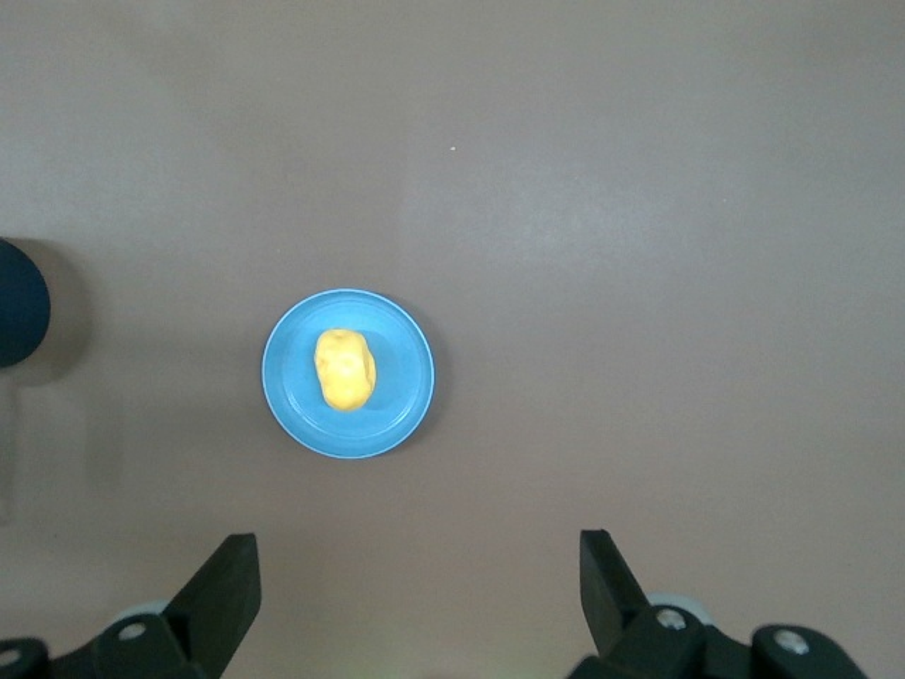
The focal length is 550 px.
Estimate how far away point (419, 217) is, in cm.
62.8
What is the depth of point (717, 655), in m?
0.099
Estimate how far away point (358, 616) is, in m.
0.692
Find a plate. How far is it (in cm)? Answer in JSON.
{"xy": [412, 412], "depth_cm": 64.2}
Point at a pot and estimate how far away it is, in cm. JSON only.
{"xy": [21, 304], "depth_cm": 58.9}
